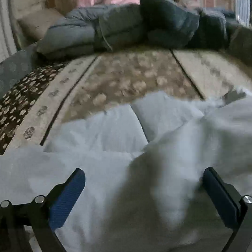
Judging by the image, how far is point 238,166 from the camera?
9.7 cm

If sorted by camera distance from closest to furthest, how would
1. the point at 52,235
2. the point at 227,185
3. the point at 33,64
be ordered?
the point at 52,235, the point at 227,185, the point at 33,64

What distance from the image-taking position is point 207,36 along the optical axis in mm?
637

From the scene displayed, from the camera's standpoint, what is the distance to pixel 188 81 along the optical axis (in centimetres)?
41.9

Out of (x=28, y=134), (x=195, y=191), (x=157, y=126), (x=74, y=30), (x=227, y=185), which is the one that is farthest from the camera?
(x=74, y=30)

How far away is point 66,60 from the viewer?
2.857ft

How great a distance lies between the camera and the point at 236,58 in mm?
559

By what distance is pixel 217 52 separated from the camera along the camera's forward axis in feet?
2.137

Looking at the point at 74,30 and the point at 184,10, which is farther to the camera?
the point at 74,30

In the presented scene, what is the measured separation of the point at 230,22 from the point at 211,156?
1078mm

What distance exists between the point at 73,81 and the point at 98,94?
206mm

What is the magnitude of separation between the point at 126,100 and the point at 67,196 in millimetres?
317

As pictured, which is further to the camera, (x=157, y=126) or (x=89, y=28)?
(x=89, y=28)

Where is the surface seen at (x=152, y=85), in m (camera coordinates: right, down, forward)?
(0.077, -0.121, 0.415)

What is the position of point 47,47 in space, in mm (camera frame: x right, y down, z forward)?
(-630, -599, 871)

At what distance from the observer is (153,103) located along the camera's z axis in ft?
0.865

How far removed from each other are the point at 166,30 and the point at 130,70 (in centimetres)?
40.8

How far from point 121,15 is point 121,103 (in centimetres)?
75.6

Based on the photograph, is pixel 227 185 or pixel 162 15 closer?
pixel 227 185

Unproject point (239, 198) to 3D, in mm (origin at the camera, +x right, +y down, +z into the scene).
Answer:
(65, 43, 57)

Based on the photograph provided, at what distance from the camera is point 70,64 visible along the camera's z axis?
75.6cm

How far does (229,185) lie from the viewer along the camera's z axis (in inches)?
2.78

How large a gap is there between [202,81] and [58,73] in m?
0.705
